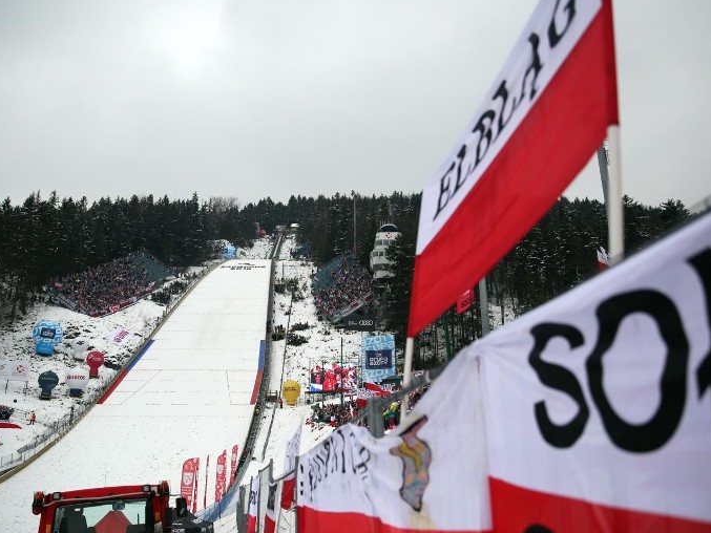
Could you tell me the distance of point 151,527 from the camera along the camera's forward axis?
7151mm

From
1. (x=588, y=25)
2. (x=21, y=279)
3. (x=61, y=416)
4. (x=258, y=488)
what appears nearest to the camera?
(x=588, y=25)

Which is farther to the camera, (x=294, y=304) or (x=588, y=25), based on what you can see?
(x=294, y=304)

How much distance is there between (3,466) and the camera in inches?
1073

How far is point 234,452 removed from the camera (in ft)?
90.5

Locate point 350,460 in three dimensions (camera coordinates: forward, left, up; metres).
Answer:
(4.64, 0.05, -1.67)

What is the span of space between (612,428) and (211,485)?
98.3 feet

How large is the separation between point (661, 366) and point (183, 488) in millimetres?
23994

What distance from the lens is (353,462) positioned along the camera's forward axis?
4525mm

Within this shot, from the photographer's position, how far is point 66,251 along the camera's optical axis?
2818 inches

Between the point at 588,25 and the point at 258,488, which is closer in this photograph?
the point at 588,25

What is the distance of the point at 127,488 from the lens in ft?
24.0

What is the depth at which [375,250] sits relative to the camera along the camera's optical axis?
73015 mm

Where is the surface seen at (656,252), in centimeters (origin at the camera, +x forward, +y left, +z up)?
(161, -89, 4)

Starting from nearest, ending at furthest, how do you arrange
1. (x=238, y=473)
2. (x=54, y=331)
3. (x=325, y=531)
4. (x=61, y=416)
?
(x=325, y=531)
(x=238, y=473)
(x=61, y=416)
(x=54, y=331)

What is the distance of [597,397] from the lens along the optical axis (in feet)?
5.90

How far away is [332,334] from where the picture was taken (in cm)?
5992

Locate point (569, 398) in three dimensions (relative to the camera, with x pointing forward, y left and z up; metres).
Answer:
(1.93, -0.76, -0.47)

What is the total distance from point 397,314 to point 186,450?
2499cm

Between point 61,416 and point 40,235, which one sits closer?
point 61,416

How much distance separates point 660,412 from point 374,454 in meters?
2.67

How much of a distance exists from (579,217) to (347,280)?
105 feet

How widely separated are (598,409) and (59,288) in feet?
235
